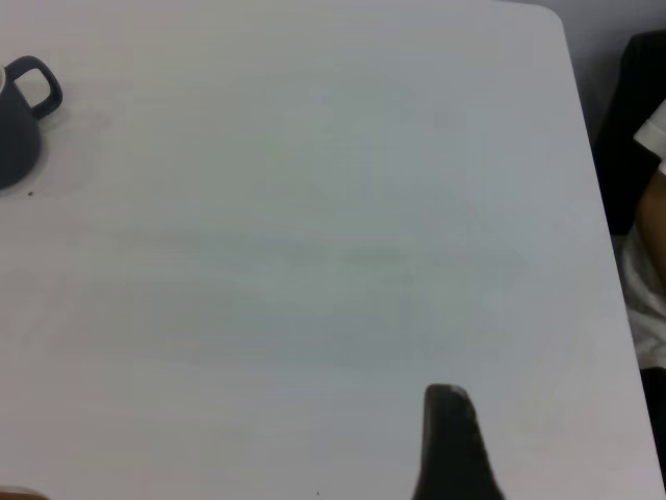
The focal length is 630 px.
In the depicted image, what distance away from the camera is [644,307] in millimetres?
777

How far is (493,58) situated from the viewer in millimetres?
673

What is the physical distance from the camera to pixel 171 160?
577mm

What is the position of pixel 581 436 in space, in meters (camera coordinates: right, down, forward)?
(0.187, 0.134, 0.471)

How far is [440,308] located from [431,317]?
0.011m

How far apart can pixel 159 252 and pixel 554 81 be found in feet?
1.428

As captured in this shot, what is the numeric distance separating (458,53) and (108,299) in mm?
433

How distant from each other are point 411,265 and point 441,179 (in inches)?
3.89

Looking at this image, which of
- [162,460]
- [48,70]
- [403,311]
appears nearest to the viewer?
[162,460]

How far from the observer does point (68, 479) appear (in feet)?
1.422

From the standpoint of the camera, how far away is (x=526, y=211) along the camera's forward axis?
574mm

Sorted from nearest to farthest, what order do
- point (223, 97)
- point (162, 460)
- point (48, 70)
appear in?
point (162, 460) → point (48, 70) → point (223, 97)

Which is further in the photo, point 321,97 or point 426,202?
point 321,97

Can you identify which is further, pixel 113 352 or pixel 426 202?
pixel 426 202

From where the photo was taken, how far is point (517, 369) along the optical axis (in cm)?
49.5

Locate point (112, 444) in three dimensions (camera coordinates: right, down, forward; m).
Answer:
(-0.150, 0.132, 0.447)

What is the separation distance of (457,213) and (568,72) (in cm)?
22.9

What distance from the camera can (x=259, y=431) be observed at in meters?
0.458

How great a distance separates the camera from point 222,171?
0.575 metres

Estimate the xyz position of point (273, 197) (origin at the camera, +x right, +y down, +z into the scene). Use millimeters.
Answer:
(-48, -52, 564)

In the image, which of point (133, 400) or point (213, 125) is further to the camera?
point (213, 125)

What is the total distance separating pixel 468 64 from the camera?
66.7 cm

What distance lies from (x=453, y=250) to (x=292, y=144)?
7.10 inches
